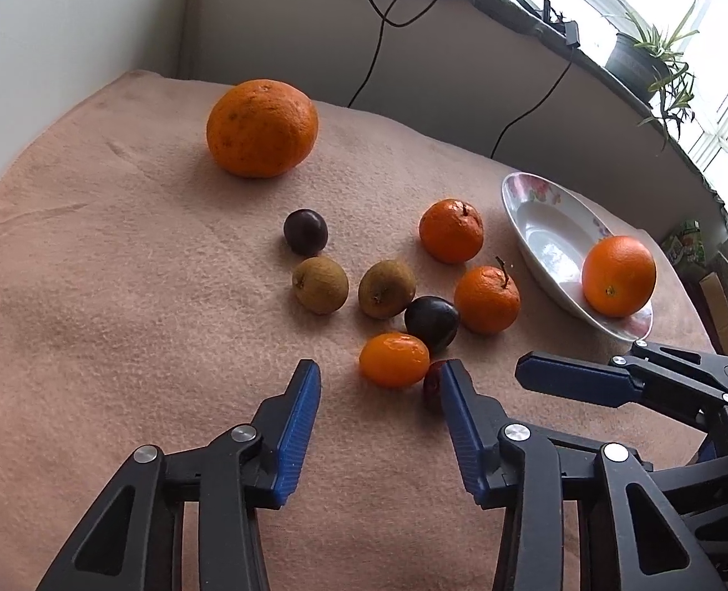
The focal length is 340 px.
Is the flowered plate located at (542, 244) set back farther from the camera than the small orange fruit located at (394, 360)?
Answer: Yep
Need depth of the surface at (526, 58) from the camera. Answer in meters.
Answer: 0.360 m or so.
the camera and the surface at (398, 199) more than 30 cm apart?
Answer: Nope
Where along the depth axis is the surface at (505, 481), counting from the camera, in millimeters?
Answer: Around 65 mm.
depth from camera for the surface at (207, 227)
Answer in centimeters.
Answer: It's roughly 16.5 cm from the lens.
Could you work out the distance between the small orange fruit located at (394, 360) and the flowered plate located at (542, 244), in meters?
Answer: The distance is about 0.199 m.
